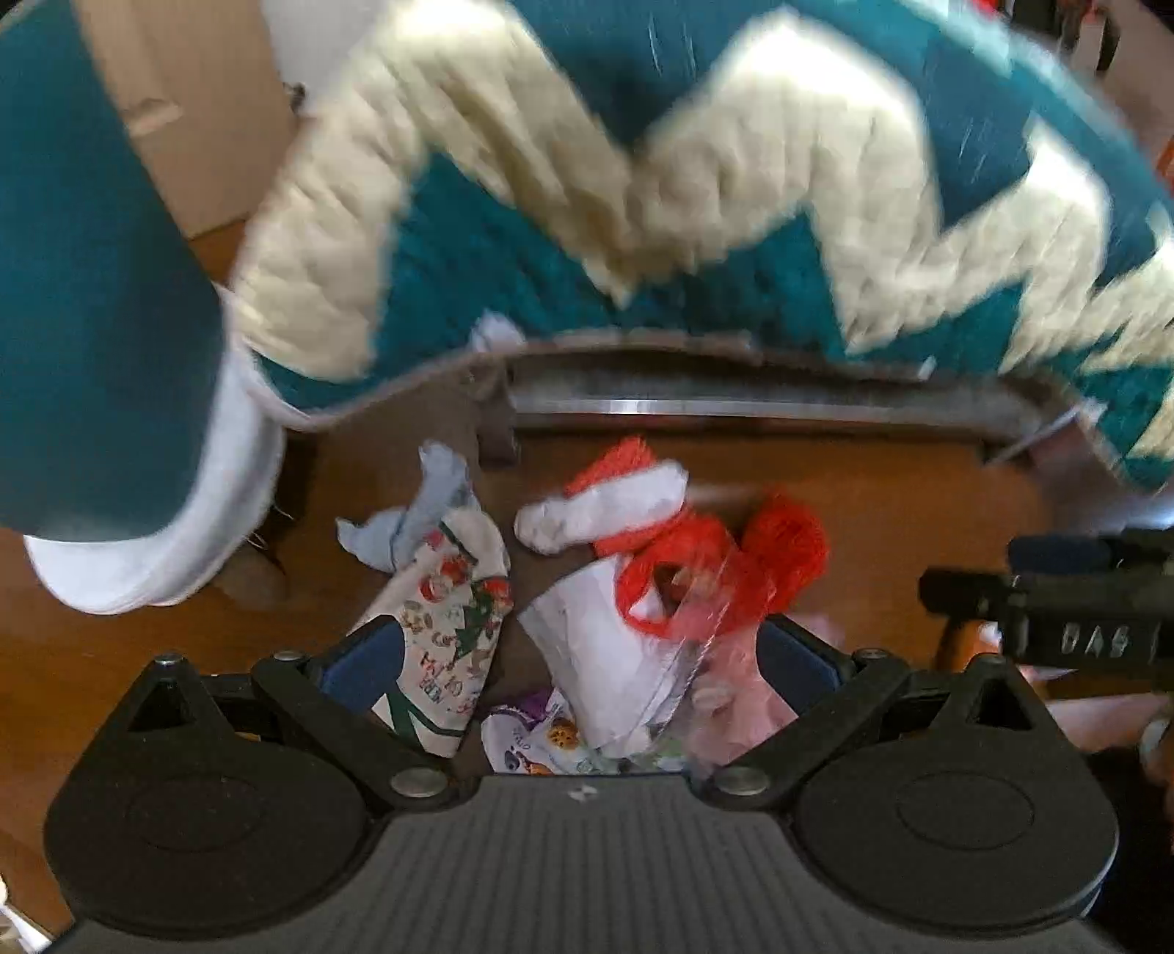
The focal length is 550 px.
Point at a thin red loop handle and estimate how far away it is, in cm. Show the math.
Pixel: (638, 585)
Edges: (708, 516), (735, 629)
Size in the image = √((735 - 708)² + (629 - 516)²) = 116 px
True size ≈ 9.9 cm
Depth = focal length · true size / size in the image = 550 · 9.9 / 116 = 46.9 cm
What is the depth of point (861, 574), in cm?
49.6
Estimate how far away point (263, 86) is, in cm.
42.5
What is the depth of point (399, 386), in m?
0.282
